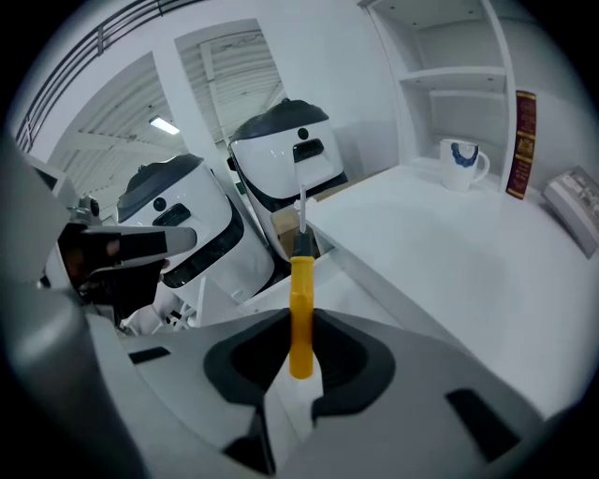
Query: i need the depth for point (253,192)
In millimeters, please.
Result: 715
Query: Which of these two is further from the camera: point (209,152), point (232,230)?
Result: point (209,152)
Query: Which object lies further away from the lens, point (263,228) or point (432,271)?
Result: point (263,228)
Query: Does the camera see point (391,263) at a greater distance than point (264,195)? (yes/no)
Result: no
Query: Quick check: how far is point (391,263) from point (209,152) (millimeters)?
Result: 1423
